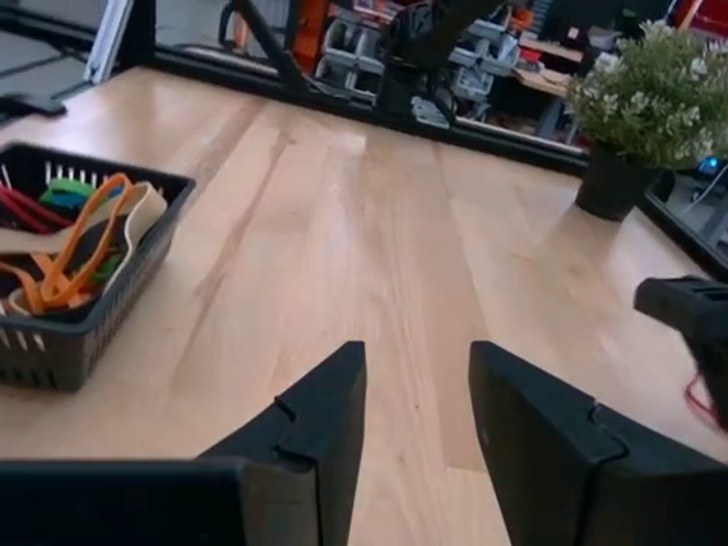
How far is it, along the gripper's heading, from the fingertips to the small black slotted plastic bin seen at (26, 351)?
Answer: Still 0.081 m.
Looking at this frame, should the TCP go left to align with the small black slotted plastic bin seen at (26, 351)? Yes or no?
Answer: Yes.
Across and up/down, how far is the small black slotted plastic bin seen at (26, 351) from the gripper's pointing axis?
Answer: It's 0.152 m left and 0.044 m down in the gripper's frame.
